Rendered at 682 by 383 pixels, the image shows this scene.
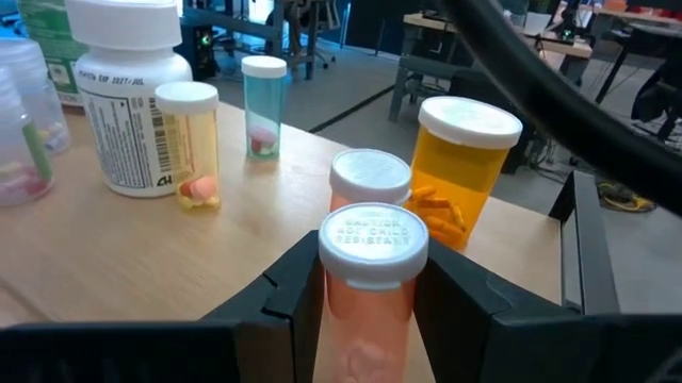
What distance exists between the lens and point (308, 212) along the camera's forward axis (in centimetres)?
18.7

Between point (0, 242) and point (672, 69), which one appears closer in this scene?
point (0, 242)

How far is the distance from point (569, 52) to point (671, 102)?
119.1cm

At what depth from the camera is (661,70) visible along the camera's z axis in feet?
8.391

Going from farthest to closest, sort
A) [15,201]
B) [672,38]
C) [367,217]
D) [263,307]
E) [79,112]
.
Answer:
[672,38]
[79,112]
[15,201]
[367,217]
[263,307]

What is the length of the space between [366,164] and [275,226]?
0.079 metres

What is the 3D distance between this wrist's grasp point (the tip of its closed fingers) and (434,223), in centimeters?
6.9

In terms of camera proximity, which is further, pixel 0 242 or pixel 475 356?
pixel 0 242

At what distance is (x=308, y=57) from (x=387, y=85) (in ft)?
2.702

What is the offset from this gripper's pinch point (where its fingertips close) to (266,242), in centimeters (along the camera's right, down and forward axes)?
(-4.5, 0.7, 5.4)

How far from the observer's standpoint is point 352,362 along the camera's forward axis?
0.096m

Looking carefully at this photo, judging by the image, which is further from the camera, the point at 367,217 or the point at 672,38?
the point at 672,38

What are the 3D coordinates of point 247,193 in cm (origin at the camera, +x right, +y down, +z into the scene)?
(-5.1, 0.3, 19.3)

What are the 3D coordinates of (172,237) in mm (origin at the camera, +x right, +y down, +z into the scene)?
(-77, 23, 158)

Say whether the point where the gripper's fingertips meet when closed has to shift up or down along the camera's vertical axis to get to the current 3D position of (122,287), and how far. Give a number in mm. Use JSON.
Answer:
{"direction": "down", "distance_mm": 20}

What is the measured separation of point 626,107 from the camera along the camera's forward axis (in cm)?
326.1

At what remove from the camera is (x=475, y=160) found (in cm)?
14.3

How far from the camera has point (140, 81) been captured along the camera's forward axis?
141 millimetres

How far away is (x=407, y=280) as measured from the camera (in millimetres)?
82

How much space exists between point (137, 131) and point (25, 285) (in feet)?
0.240

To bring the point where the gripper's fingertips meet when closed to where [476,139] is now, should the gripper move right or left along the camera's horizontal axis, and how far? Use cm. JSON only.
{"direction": "right", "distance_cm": 4.5}

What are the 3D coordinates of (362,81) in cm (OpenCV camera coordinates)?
(24.2, -108.6, 349.0)

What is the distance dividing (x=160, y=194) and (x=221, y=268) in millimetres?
61

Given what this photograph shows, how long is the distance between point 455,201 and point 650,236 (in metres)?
2.460

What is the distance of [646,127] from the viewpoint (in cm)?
296.2

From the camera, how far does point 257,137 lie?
0.222m

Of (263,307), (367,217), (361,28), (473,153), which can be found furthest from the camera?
(361,28)
